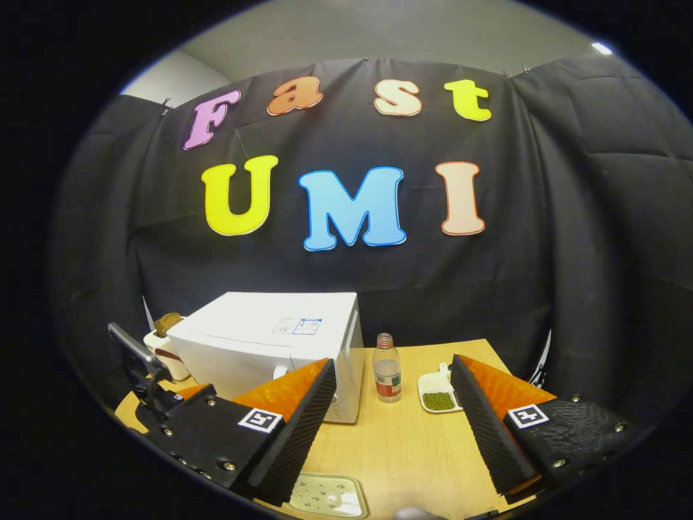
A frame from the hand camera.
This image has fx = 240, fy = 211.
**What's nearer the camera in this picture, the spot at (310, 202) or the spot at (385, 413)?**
The spot at (385, 413).

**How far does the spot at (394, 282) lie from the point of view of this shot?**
Approx. 29.2 in.

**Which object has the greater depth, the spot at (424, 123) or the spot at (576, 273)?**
The spot at (424, 123).

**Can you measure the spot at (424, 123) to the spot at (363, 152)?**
Approx. 10.4 in.

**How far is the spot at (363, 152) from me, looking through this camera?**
Approx. 27.4 in.

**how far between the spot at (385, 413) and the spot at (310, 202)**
Approx. 27.9 in.

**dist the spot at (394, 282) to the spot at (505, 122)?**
Approx. 33.7 in.

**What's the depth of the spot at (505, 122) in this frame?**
Approx. 23.5 in.

